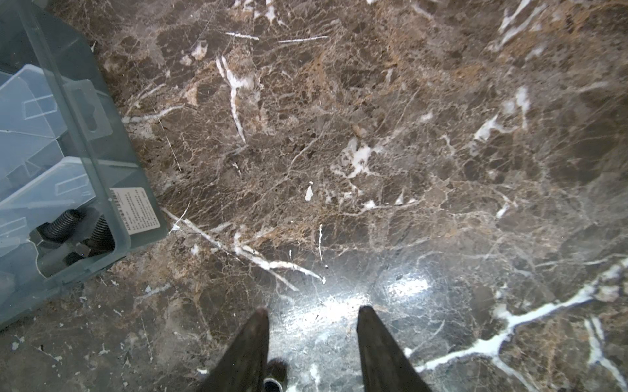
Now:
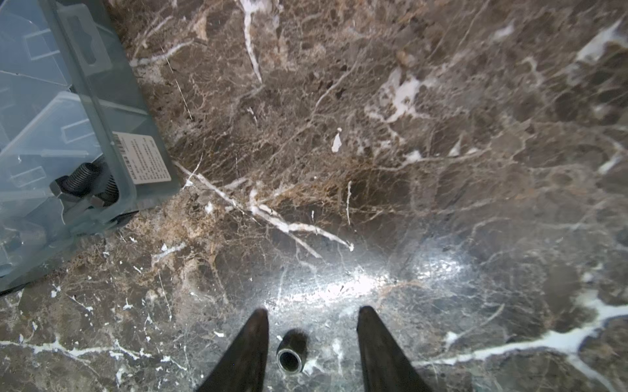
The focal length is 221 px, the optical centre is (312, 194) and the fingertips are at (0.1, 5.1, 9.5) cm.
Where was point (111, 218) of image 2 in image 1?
[103, 266]
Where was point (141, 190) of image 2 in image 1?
[134, 239]
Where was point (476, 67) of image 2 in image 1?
[410, 140]
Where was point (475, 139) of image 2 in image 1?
[413, 192]
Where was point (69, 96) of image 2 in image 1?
[72, 160]
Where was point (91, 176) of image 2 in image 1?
[74, 222]
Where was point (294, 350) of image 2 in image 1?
[275, 379]
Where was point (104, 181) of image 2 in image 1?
[88, 227]
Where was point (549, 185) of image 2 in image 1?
[466, 226]
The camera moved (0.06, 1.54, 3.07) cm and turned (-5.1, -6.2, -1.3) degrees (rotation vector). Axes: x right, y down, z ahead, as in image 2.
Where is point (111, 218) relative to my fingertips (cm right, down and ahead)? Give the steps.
Match in image 1: (103, 266)
Lens distortion: small
Corrected for the turn = (103, 266) rotated by (5.1, 6.2, 1.3) degrees = (147, 236)
Shift in x = 147 - 111 = 36 px
Pixels from centre = 147 - 312 = -165 px
Depth = (focal length × move right - pixels from centre × move ahead) / shift = (221 × 0.06 - (-165) × 3.07) / 36 = (13.26 - (-506.55)) / 36 = 519.81 / 36 = 14.4 cm
Right of the camera ≈ -13.2 cm
Down from the camera ≈ 1.4 cm
Offset = (right, down, depth) - fingertips = (-13.2, 1.4, 14.4) - (0.1, 5.1, 9.5) = (-13.3, -3.7, 4.9) cm
Between the fingers? no
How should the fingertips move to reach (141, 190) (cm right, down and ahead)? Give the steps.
Match in image 1: (134, 239)
Lens distortion: small
Corrected for the turn = (134, 239) rotated by (5.1, 6.2, 1.3) degrees = (172, 213)
Shift in x = 172 - 141 = 31 px
Pixels from centre = 172 - 312 = -140 px
Depth = (focal length × move right - pixels from centre × move ahead) / shift = (221 × 0.06 - (-140) × 3.07) / 31 = (13.26 - (-429.8)) / 31 = 443.06 / 31 = 14.3 cm
Right of the camera = (x - centre x) × depth / focal length = (141 - 312) × 14.3 / 221 = -11.1 cm
Down from the camera = (y - centre y) × depth / focal length = (190 - 194) × 14.3 / 221 = -0.3 cm
Offset = (right, down, depth) - fingertips = (-11.1, -0.3, 14.3) - (0.1, 5.1, 9.5) = (-11.2, -5.4, 4.8) cm
Between the fingers? no
